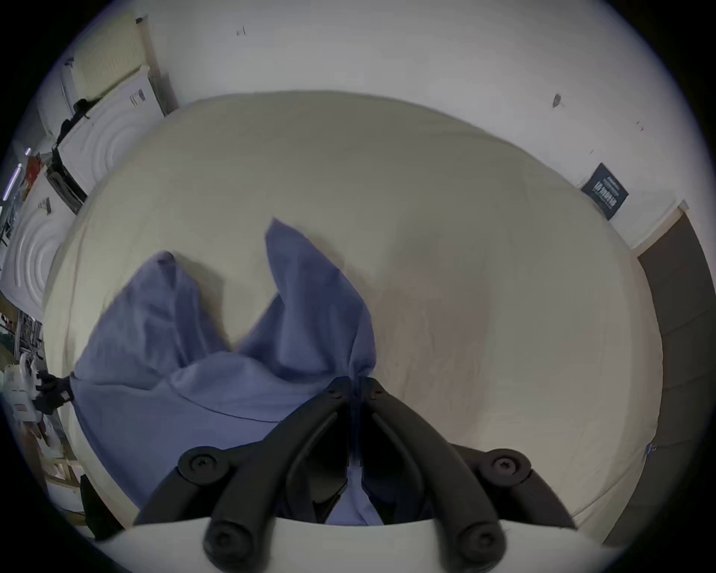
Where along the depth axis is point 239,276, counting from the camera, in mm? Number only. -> 189
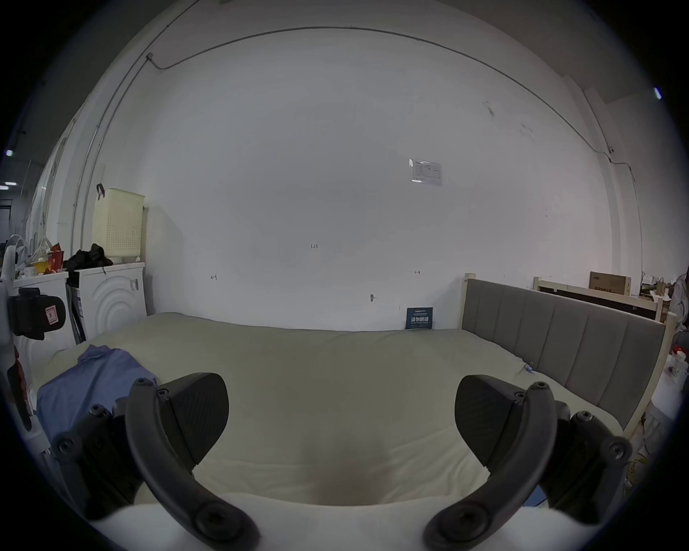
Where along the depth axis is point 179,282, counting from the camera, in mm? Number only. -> 1101
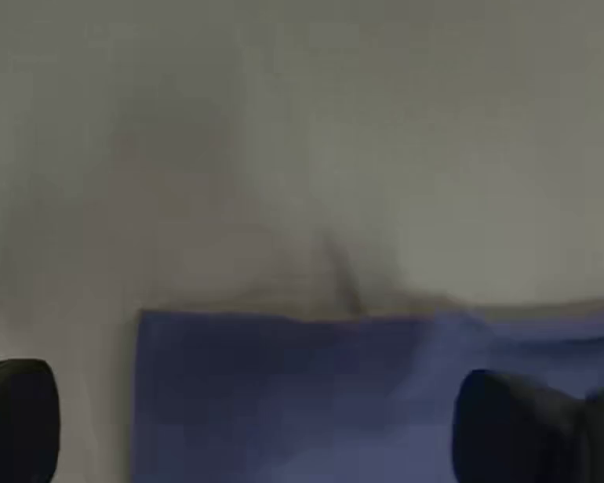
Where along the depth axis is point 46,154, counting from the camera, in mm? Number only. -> 157
